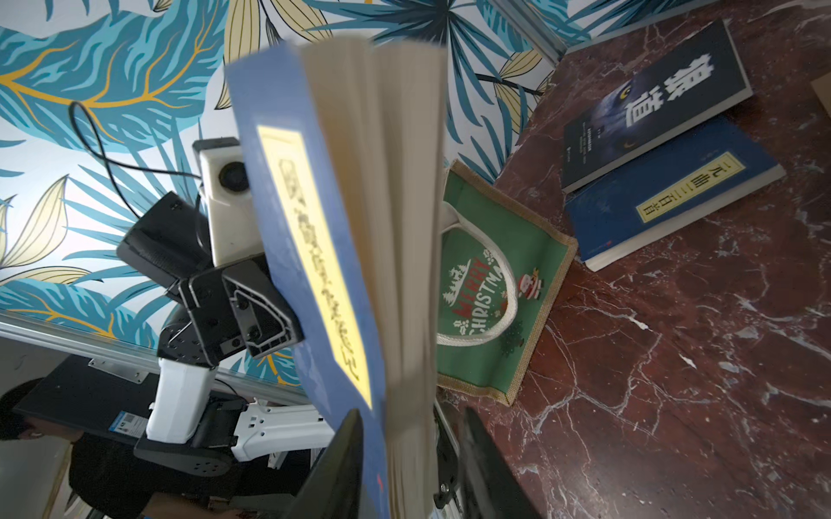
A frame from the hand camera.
Operator: If I tell a helper to swap the blue book near (711, 166) with the white handle near (454, 220), in which direction would they carry the blue book near (711, 166) across the image, right or left?
Robot: Left.
Operator: In a copy of this image mirrored left-to-right, is the white handle near (454, 220) to the left or right of the blue book near (711, 166)?
Robot: Right.
